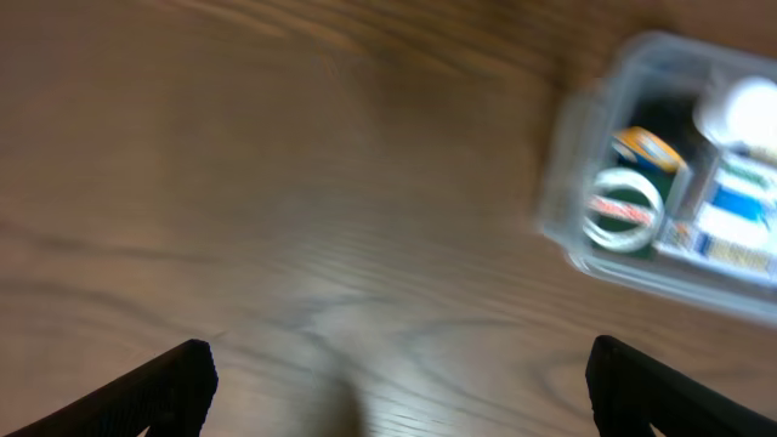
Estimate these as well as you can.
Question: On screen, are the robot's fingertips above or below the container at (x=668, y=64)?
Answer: below

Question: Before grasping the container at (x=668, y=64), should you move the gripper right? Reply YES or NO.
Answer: YES

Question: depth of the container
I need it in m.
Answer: 0.212 m

